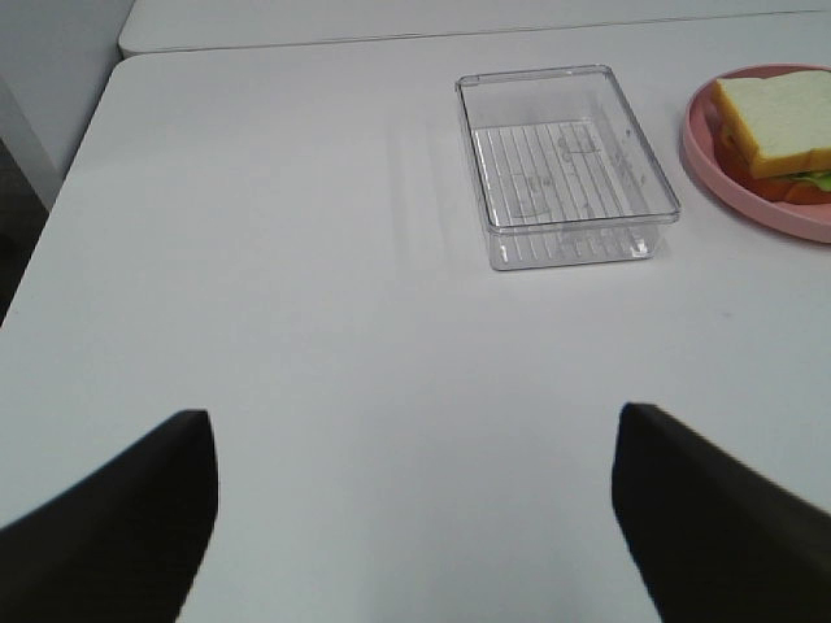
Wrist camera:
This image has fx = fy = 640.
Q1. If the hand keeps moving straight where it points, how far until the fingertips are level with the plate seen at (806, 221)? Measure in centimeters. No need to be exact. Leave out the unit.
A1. 34

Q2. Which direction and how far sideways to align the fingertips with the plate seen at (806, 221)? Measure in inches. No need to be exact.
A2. right: 11

